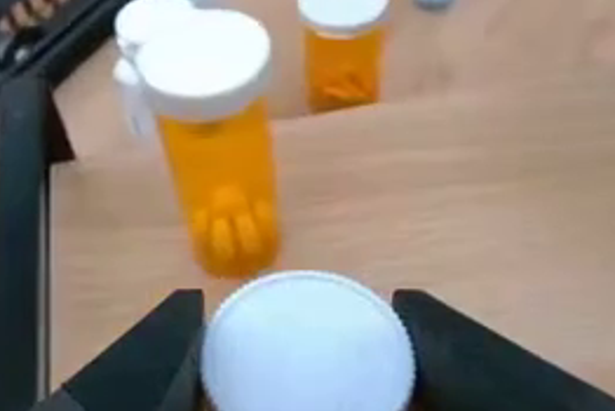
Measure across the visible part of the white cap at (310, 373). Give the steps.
True span: about 2.5 cm
Opposite edges: (207, 401), (408, 347)
Apparent span = sqrt((408 - 207)^2 + (401 - 347)^2) = 208 px
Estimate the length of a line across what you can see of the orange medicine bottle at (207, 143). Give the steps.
True span: about 2.2 cm
Opposite edges: (166, 145), (271, 141)
Apparent span = sqrt((271 - 166)^2 + (145 - 141)^2) = 105 px
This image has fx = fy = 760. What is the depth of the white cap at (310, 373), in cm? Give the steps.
Distance from the camera = focal length * true span / apparent span = 760 * 2.5 / 208 = 9.1 cm
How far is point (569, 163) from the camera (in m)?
0.194
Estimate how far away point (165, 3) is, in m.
0.369
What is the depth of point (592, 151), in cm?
19.6
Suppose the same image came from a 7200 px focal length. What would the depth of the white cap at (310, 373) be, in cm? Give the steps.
Distance from the camera = focal length * true span / apparent span = 7200 * 2.5 / 208 = 86.5 cm
